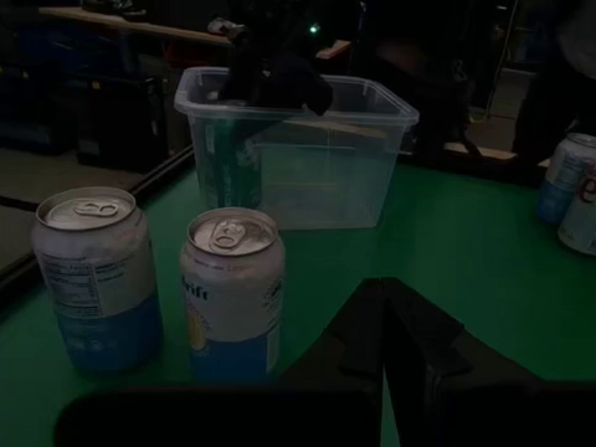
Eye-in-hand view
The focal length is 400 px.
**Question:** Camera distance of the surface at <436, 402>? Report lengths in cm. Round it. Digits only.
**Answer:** 6

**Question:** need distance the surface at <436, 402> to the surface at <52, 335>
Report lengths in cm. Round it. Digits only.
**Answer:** 35

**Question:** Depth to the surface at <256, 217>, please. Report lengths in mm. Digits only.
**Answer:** 266

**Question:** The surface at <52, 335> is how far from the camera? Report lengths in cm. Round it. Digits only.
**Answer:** 33

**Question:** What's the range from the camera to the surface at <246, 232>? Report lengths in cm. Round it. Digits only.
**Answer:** 25

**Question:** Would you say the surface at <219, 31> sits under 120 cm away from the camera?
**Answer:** No

